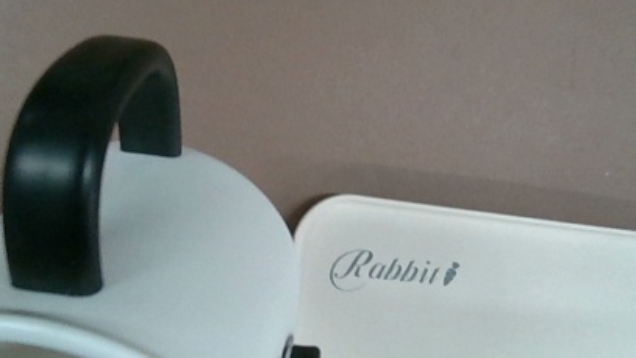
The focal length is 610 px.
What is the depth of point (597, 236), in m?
0.42
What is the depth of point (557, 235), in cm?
41.8
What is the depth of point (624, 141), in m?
0.43
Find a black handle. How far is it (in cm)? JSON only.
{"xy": [94, 260], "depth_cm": 10.6}
